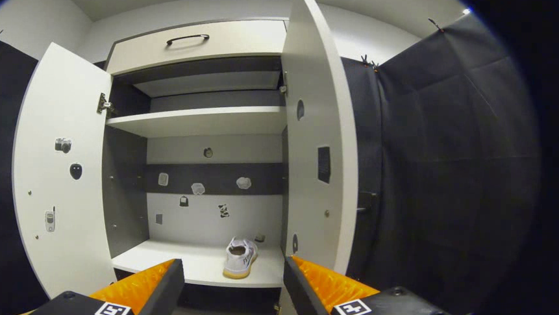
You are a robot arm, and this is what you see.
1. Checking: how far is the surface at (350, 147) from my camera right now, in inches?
7.1 inches
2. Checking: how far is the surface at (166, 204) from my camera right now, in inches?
26.0 inches
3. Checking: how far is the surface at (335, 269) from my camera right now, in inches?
6.6 inches
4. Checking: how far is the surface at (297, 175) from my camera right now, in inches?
14.3 inches
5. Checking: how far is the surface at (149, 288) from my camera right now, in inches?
3.0 inches
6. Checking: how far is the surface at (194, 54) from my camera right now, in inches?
16.7 inches
